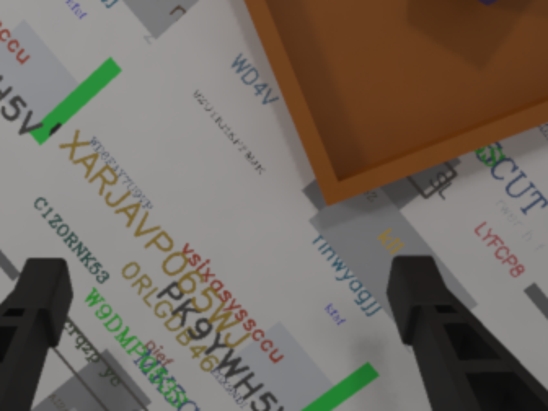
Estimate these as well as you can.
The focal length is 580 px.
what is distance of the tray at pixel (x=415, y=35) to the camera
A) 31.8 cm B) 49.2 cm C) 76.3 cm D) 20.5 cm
D
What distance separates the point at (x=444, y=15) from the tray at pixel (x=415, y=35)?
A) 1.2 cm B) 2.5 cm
A
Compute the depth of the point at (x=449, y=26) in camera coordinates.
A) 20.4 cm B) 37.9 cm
A
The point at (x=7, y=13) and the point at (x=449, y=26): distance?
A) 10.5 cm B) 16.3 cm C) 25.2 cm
B
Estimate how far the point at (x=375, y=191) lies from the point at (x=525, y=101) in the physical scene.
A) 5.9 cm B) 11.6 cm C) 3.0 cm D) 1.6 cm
A
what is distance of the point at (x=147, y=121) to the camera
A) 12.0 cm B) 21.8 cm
B
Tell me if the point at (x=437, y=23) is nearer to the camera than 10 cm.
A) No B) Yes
A
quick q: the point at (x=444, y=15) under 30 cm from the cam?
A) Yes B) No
A
